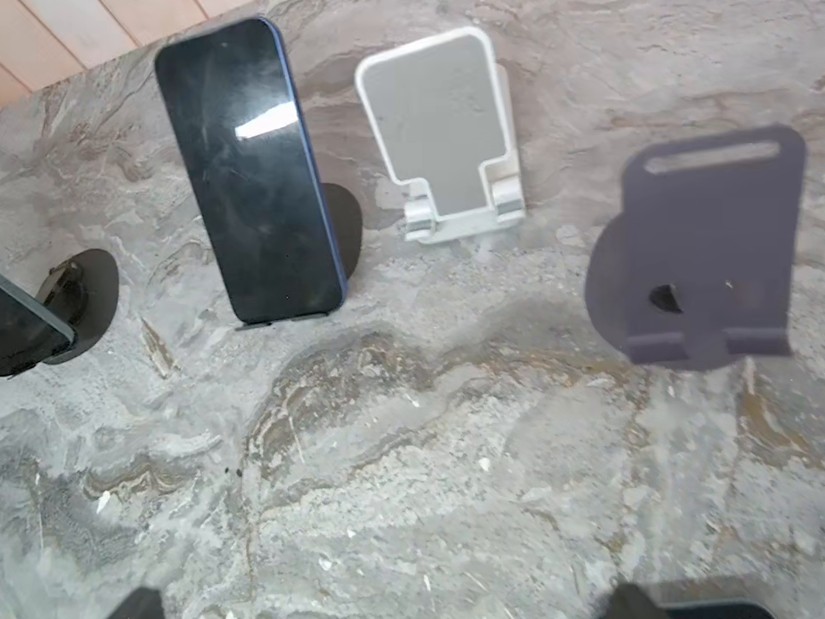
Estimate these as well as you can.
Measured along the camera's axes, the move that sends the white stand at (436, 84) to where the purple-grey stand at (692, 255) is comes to 9.3 cm to the right, 8.0 cm down and 5.5 cm back.
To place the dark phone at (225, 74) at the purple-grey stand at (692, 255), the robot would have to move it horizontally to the right in the image.
